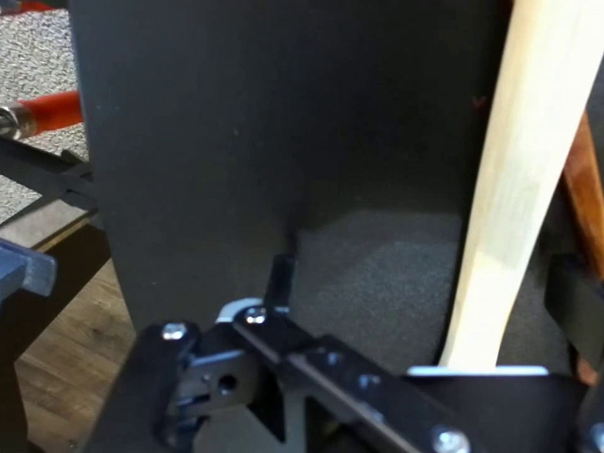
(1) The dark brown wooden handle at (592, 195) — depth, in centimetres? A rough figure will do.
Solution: Somewhere near 14 centimetres.
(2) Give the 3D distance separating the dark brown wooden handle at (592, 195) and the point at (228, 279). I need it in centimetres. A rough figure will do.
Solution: About 13 centimetres, straight-line.
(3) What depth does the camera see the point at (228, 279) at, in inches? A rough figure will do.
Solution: Close to 7 inches.
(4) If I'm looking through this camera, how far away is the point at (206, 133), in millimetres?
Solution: Somewhere near 152 millimetres.
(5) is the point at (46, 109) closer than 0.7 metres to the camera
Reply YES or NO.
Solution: YES
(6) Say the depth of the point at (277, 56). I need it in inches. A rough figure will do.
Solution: 5 inches or so.
